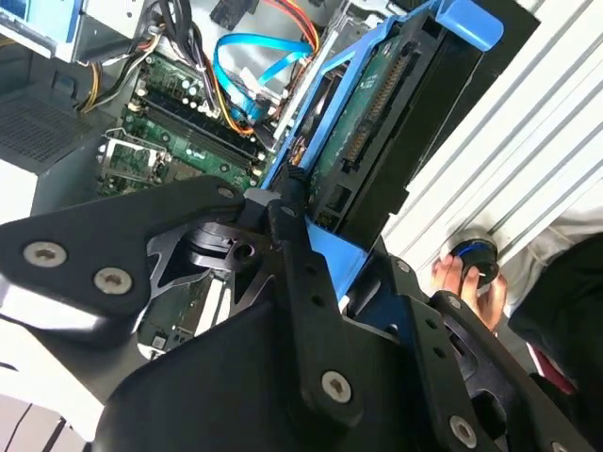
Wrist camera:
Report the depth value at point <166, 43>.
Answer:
It's about 38.0 cm away.
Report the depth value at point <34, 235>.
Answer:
It's about 6.7 cm away.
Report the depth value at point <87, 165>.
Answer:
It's about 40.6 cm away.
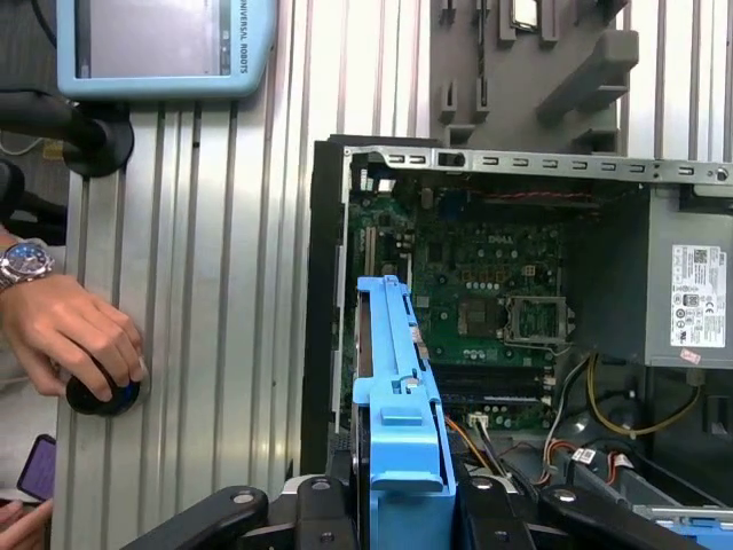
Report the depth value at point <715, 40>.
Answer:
It's about 51.5 cm away.
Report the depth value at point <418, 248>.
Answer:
It's about 48.2 cm away.
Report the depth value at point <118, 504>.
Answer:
It's about 49.2 cm away.
